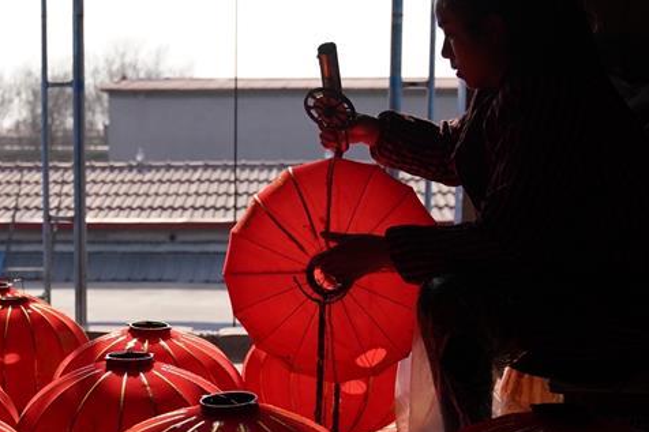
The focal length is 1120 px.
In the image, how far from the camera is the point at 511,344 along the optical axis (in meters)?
2.70

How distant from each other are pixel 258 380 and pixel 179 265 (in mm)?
10292

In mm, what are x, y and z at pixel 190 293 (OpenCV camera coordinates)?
(-1450, 839, 12044)

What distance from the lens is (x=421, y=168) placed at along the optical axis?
10.9 feet

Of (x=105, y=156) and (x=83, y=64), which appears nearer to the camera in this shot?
(x=83, y=64)

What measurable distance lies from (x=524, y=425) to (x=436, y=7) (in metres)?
1.09

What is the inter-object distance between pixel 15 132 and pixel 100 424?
1879 cm

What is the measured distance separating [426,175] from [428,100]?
8.90 feet

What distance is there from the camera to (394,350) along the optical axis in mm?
3327

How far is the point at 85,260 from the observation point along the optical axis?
20.2ft

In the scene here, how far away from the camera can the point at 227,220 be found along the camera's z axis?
13.3 meters

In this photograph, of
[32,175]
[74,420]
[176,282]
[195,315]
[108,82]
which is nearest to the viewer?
[74,420]

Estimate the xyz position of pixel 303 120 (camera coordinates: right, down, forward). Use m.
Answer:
(-0.42, -1.82, 21.74)

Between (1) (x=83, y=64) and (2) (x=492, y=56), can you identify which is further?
(1) (x=83, y=64)

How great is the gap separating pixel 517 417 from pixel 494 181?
60 centimetres

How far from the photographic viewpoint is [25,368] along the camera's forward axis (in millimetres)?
3402

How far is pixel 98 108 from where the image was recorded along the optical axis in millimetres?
24422

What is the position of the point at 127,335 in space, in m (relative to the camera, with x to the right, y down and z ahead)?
(-0.58, 0.35, 3.26)

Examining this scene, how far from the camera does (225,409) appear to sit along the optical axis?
235 centimetres

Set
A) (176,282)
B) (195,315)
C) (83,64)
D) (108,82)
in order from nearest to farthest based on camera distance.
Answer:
(83,64) < (195,315) < (176,282) < (108,82)

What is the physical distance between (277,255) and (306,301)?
0.52 feet

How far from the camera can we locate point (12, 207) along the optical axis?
13737 mm

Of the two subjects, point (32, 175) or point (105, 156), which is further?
point (105, 156)
